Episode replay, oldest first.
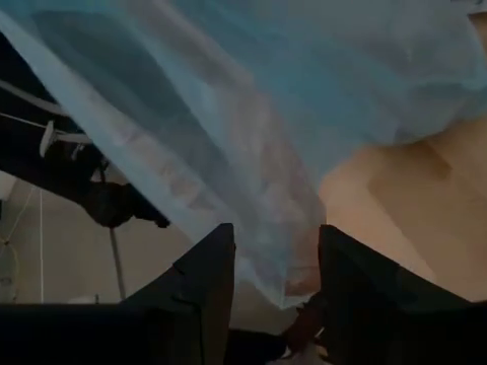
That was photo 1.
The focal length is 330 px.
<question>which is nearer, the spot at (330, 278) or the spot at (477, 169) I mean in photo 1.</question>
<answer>The spot at (330, 278).</answer>
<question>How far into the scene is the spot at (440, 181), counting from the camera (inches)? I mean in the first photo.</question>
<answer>Approximately 14.2in.</answer>
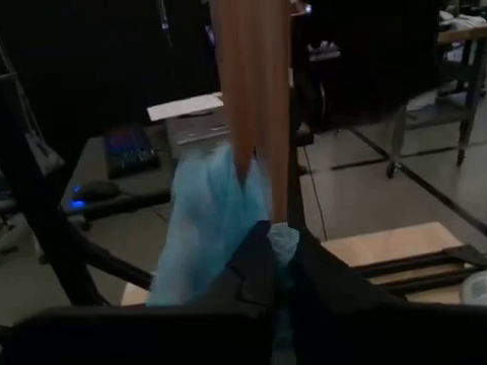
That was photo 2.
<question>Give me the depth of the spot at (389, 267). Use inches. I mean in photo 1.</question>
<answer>Approximately 2.9in.</answer>
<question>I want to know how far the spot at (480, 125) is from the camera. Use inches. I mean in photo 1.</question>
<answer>Approximately 13.5in.</answer>
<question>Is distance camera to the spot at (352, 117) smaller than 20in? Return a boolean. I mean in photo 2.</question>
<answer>True</answer>
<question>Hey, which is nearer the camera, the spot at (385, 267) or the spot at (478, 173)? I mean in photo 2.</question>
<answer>The spot at (385, 267).</answer>
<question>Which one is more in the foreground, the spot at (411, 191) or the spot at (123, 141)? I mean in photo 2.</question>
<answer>The spot at (123, 141).</answer>
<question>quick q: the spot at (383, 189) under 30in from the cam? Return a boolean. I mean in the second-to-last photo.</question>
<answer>True</answer>
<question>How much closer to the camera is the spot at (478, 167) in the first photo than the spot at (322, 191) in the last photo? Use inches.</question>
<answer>85.8in.</answer>
